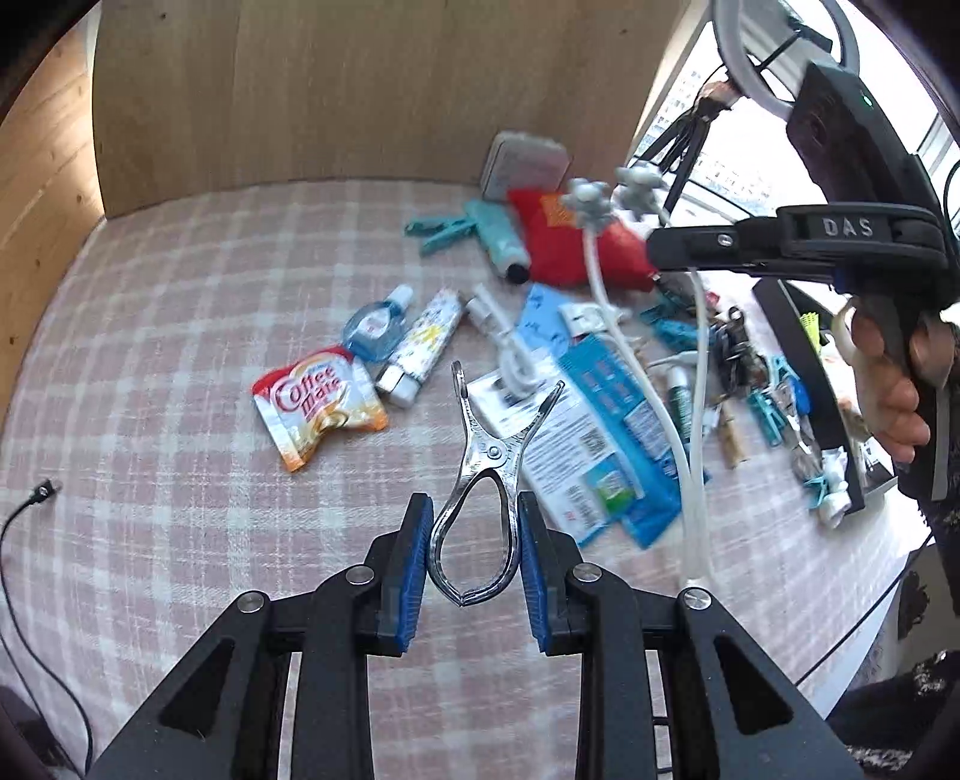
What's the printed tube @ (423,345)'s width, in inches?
1 inch
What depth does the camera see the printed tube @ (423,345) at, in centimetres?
19 centimetres
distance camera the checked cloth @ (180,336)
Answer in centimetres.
17 centimetres
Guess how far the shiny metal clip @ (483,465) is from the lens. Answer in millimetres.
150 millimetres
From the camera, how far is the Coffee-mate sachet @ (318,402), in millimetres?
167 millimetres
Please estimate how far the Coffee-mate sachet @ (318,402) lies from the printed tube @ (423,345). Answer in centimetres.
6 centimetres
